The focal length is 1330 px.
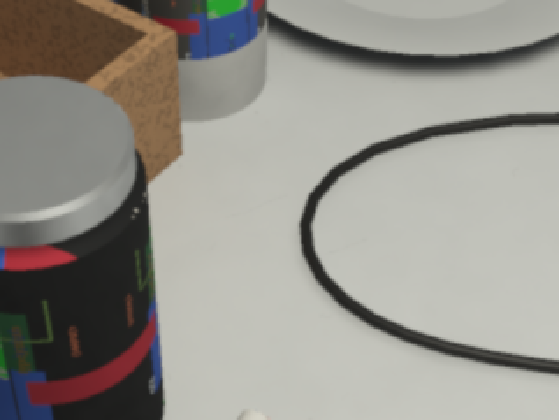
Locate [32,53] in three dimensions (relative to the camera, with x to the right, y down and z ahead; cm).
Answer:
(-12.2, -7.8, 66.5)

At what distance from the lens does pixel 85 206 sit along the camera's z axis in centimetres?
41.9

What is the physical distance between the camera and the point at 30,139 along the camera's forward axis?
437 millimetres

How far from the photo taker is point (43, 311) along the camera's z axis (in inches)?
17.27

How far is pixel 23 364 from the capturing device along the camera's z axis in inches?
18.01

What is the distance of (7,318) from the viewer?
1.447 ft

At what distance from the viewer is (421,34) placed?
2.317ft

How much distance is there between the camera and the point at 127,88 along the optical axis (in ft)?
1.931

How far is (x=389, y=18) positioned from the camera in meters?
0.726

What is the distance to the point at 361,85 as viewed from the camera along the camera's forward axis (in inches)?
27.33
